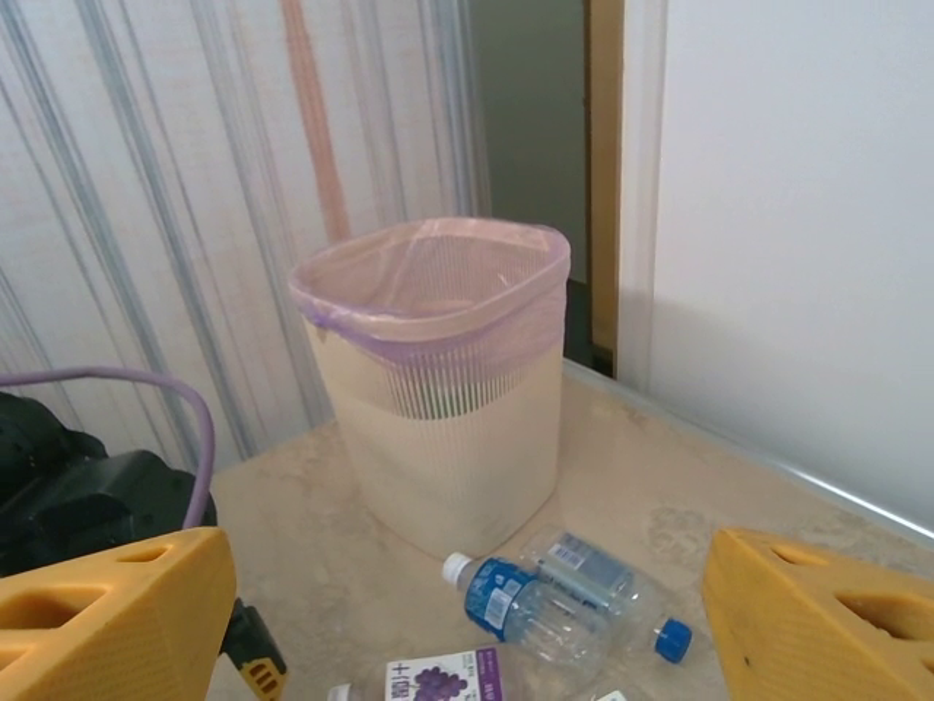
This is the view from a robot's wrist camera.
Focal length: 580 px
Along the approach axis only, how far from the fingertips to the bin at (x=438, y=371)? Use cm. 35.4 centimeters
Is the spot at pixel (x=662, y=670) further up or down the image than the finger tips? down
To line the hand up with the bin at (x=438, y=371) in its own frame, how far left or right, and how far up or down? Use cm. 2.6 centimeters to the left and 16.4 centimeters down
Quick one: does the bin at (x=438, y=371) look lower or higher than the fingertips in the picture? higher
